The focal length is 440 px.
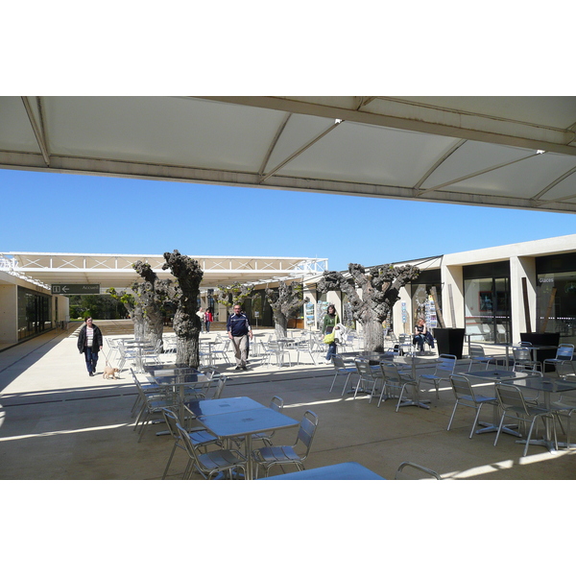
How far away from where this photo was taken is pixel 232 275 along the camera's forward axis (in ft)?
86.6

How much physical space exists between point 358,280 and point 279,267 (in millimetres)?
14599

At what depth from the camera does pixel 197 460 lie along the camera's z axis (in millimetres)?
3361

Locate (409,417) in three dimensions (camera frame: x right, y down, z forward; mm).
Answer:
(1734, 1844, 6262)

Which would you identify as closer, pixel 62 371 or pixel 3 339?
pixel 62 371

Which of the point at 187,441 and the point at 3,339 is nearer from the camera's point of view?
the point at 187,441

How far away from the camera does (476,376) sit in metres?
5.43

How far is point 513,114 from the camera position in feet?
12.6

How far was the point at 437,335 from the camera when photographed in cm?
1265

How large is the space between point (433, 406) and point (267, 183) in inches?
171

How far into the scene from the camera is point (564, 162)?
5.57 meters

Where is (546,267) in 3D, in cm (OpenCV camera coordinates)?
(801, -64, 1357)

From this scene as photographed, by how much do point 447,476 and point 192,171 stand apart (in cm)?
406

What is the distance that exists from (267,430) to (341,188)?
11.3 feet

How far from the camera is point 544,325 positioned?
1290 centimetres

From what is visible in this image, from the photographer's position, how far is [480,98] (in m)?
3.53

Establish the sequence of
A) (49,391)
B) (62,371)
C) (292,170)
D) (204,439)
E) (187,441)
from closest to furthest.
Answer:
(187,441) < (204,439) < (292,170) < (49,391) < (62,371)

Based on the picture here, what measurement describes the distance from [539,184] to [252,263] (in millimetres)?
20665

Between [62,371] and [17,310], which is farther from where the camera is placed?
[17,310]

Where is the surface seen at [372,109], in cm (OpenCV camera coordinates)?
(63, -134, 329)

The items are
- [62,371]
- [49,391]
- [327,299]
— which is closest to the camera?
[49,391]

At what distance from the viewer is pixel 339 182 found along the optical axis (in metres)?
5.63

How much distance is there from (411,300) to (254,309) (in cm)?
1745
